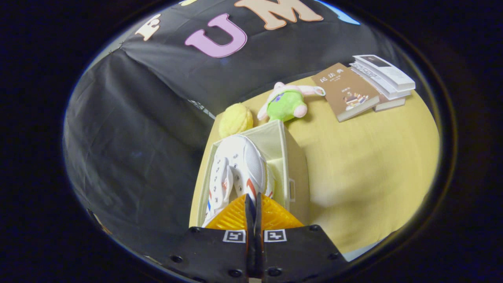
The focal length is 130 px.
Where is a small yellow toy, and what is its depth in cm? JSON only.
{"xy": [236, 122], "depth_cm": 47.7}
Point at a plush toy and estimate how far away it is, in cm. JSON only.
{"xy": [285, 106], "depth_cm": 36.8}
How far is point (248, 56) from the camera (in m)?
0.551
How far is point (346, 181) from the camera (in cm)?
25.1
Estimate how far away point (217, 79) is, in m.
0.684
